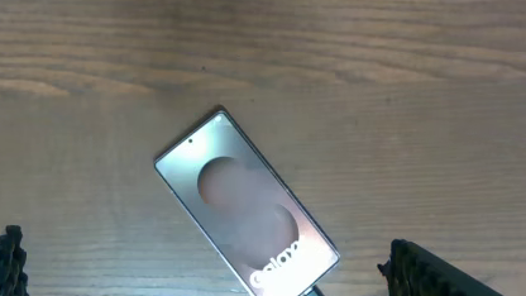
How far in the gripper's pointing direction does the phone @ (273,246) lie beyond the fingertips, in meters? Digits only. 0.192
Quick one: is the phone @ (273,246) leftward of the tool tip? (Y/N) N.
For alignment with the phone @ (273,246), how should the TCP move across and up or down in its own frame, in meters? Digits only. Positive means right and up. 0.049, -0.176
